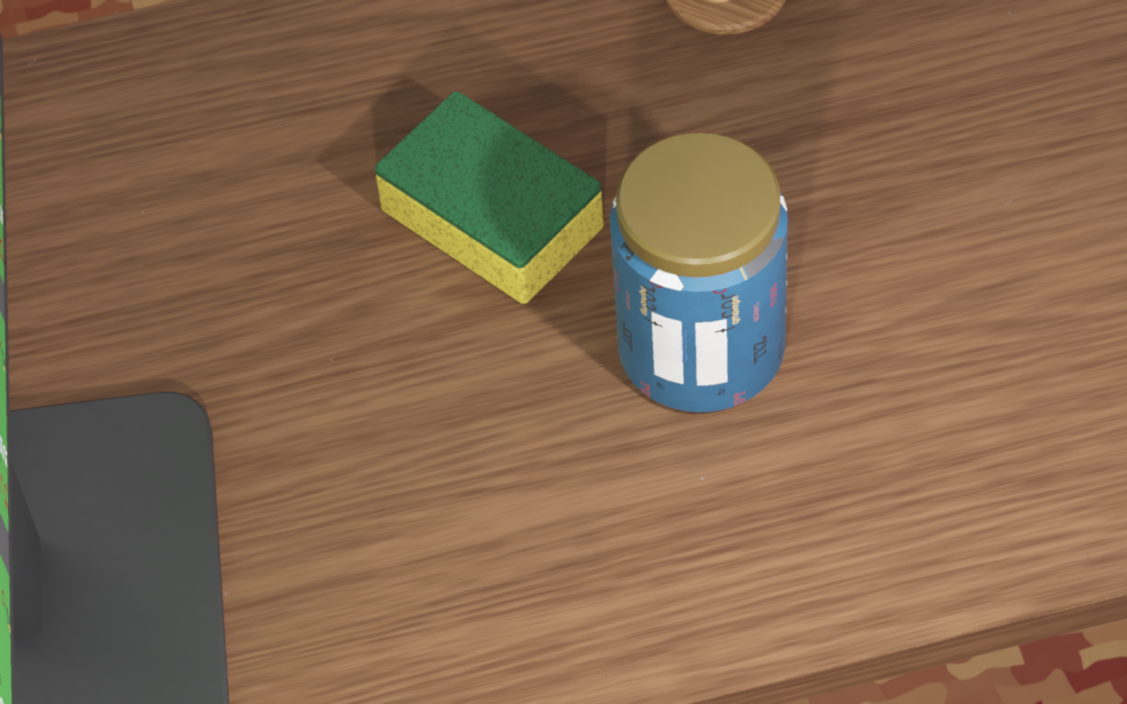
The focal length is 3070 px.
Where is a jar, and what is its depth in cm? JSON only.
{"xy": [700, 271], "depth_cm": 150.2}
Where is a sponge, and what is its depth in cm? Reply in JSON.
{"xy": [489, 196], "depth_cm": 164.4}
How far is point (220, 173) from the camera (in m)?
1.712
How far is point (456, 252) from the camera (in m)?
1.661
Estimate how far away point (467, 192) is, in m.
1.647
